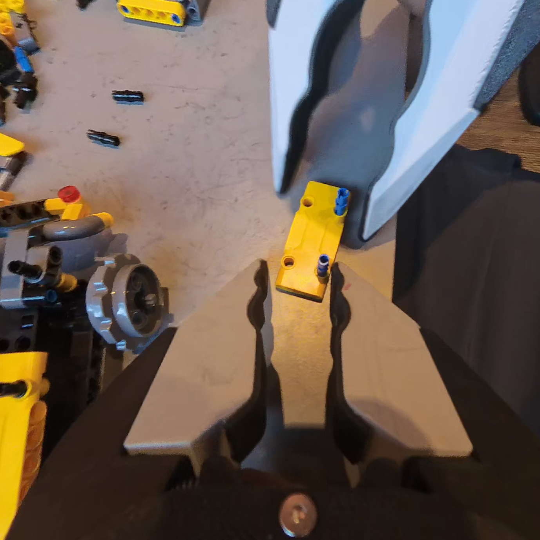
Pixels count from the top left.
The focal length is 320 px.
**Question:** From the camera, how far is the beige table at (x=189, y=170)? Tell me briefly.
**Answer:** Somewhere near 7.1 inches.

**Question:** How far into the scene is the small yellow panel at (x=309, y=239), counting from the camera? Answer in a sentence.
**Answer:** The depth is 6.0 inches.

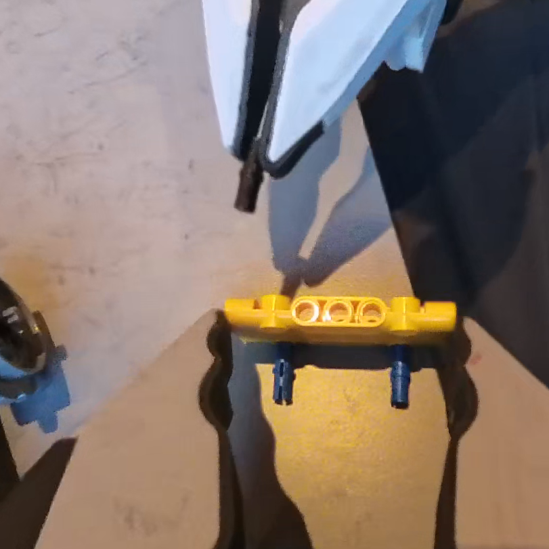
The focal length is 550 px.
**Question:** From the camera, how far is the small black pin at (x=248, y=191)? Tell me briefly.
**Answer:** Somewhere near 5.1 inches.

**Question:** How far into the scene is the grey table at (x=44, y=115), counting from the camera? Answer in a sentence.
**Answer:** The depth is 7.9 inches.

